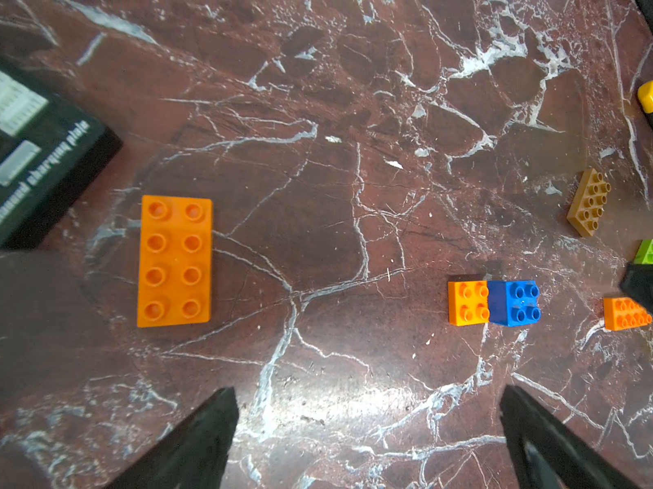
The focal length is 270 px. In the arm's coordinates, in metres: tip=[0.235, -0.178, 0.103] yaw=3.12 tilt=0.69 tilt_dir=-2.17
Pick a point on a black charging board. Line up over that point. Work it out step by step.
Black charging board: at (46, 146)
Spot straight below the gripper: (309, 340)
Gap right in the picture ≈ -0.123 m
Gap up in the picture ≈ 0.093 m
Picture right, in the arm's axes = (cos(yaw), sin(yaw)) = (cos(3.12), sin(3.12)) = (-1.000, 0.022)
Picture up, in the arm's axes = (-sin(yaw), cos(yaw)) = (-0.022, -1.000)
Move = gap right * picture right + gap up * picture up = -0.123 * (-1.000, 0.022) + 0.093 * (-0.022, -1.000) = (0.121, -0.096) m
New position = tip + move = (0.235, -0.178) + (0.121, -0.096) = (0.356, -0.274) m
Distance to move = sqrt(0.121^2 + (-0.096)^2) = 0.154 m
Already lined up (within 0.02 m)? 0.154 >= 0.02, so no
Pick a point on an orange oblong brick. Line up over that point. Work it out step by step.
Orange oblong brick: at (626, 314)
Spot straight below the gripper: (309, 340)
Gap right in the picture ≈ 0.340 m
Gap up in the picture ≈ -0.002 m
Picture right, in the arm's axes = (cos(yaw), sin(yaw)) = (cos(3.12), sin(3.12)) = (-1.000, 0.022)
Picture up, in the arm's axes = (-sin(yaw), cos(yaw)) = (-0.022, -1.000)
Move = gap right * picture right + gap up * picture up = 0.340 * (-1.000, 0.022) + (-0.002) * (-0.022, -1.000) = (-0.340, 0.009) m
New position = tip + move = (0.235, -0.178) + (-0.340, 0.009) = (-0.105, -0.169) m
Distance to move = sqrt((-0.340)^2 + 0.009^2) = 0.340 m
Already lined up (within 0.02 m)? 0.340 >= 0.02, so no
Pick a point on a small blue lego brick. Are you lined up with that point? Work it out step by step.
Small blue lego brick: at (514, 309)
Spot straight below the gripper: (309, 340)
Gap right in the picture ≈ 0.148 m
Gap up in the picture ≈ 0.014 m
Picture right, in the arm's axes = (cos(yaw), sin(yaw)) = (cos(3.12), sin(3.12)) = (-1.000, 0.022)
Picture up, in the arm's axes = (-sin(yaw), cos(yaw)) = (-0.022, -1.000)
Move = gap right * picture right + gap up * picture up = 0.148 * (-1.000, 0.022) + 0.014 * (-0.022, -1.000) = (-0.148, -0.011) m
New position = tip + move = (0.235, -0.178) + (-0.148, -0.011) = (0.087, -0.189) m
Distance to move = sqrt((-0.148)^2 + (-0.011)^2) = 0.148 m
Lined up (within 0.02 m)? 0.148 >= 0.02, so no
